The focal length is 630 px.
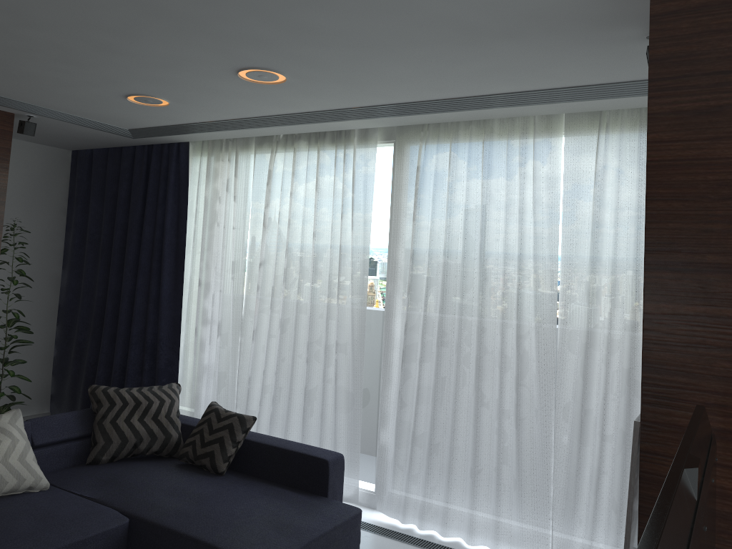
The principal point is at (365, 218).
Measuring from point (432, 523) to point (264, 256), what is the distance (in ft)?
7.09

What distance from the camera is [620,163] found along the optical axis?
350 centimetres

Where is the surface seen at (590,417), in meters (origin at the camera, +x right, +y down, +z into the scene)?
(1.23, 1.09, 3.46)

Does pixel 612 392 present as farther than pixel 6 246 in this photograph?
No

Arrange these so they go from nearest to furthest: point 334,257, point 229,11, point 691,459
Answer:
point 691,459 → point 229,11 → point 334,257

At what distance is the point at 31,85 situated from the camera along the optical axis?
3.71 metres

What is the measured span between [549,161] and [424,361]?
4.76 feet

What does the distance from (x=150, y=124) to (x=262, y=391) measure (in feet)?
6.98

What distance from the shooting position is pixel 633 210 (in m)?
3.47

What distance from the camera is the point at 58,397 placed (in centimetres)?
581

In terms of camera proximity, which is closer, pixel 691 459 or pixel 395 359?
pixel 691 459

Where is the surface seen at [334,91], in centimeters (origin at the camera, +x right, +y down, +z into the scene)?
(-17, -70, 346)

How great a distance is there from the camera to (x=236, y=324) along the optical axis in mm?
4892

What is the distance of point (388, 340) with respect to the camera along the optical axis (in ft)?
13.6

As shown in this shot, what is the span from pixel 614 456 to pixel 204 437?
7.82 ft

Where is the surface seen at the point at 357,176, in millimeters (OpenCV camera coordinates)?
(-58, -296, 4451)

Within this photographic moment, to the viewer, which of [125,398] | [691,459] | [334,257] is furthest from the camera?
[334,257]

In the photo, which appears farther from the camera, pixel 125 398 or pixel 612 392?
pixel 125 398

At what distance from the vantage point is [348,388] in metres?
4.35

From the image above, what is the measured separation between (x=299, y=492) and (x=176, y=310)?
2.11 meters

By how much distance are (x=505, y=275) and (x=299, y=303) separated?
1.57 meters

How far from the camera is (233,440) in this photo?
3824 mm

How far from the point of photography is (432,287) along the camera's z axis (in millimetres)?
4036
